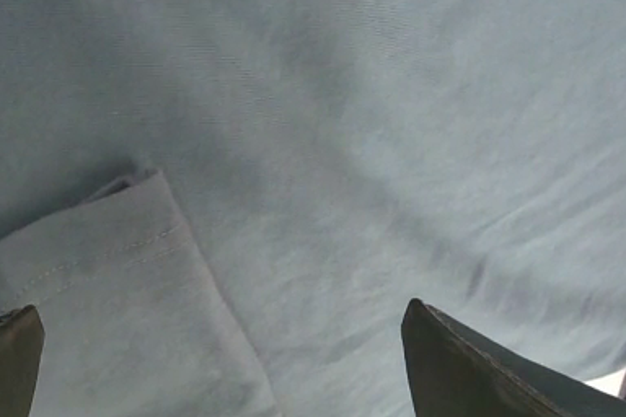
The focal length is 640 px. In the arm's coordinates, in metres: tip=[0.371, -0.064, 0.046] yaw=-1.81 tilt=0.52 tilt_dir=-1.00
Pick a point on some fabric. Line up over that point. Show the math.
Fabric: at (431, 74)
Going straight down, the gripper lands at: (170, 247)
Gap right in the image: about 0.082 m
Gap up in the image: about 0.041 m
Image right, in the arm's axes = (cos(yaw), sin(yaw)) = (cos(-1.81), sin(-1.81)) = (-0.237, -0.972)
Image up, in the arm's axes = (-sin(yaw), cos(yaw)) = (0.972, -0.237)
Move = gap right * image right + gap up * image up = 0.082 * (-0.237, -0.972) + 0.041 * (0.972, -0.237) = (0.020, -0.089) m
New position = tip + move = (0.371, -0.064) + (0.020, -0.089) = (0.391, -0.153) m
Length of the move = sqrt(0.020^2 + (-0.089)^2) = 0.091 m
Lined up before moving (within 0.02 m)? 0.091 >= 0.02, so no
